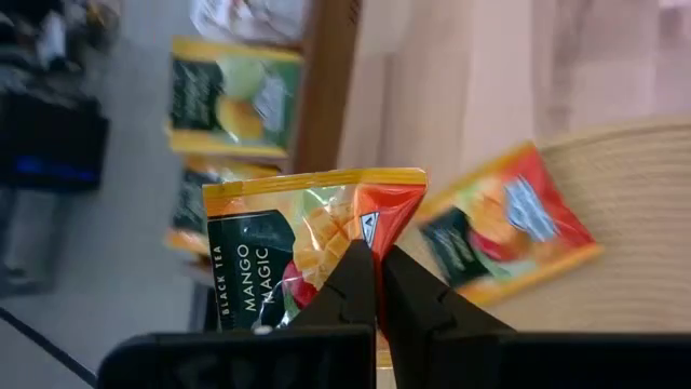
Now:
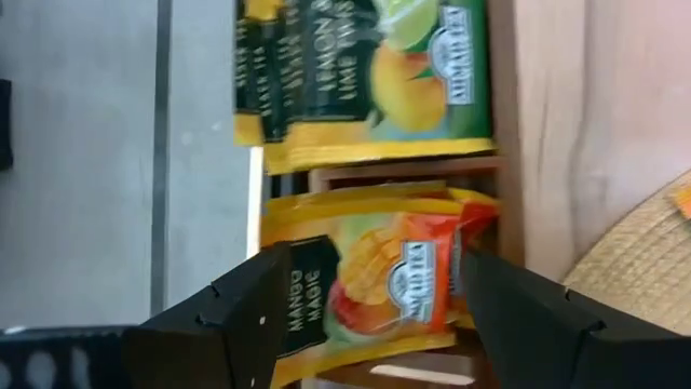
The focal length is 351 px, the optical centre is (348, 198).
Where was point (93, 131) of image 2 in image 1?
[162, 163]
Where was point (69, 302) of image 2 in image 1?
[123, 309]
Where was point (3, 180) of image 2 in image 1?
[91, 200]
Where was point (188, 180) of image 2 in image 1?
hidden
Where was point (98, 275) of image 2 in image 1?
[149, 287]
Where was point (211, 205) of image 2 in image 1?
hidden
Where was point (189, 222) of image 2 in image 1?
hidden
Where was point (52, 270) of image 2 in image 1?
[114, 280]
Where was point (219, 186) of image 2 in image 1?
hidden
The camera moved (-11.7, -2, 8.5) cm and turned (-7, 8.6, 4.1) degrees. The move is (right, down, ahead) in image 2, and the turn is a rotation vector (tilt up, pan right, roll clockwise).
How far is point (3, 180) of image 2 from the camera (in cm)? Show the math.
Match in image 1: (91, 200)
Lens distortion: small
With the camera's turn undone = (91, 200) rotated by (7, -8.6, -4.1) degrees = (-3, 177)
Shift in x = -3 - 3 = -6 px, too small to triangulate
Estimated depth ≈ 178.3 cm
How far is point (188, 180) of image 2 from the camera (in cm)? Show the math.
Match in image 1: hidden, so can't triangulate
Estimated depth ≈ 131.6 cm
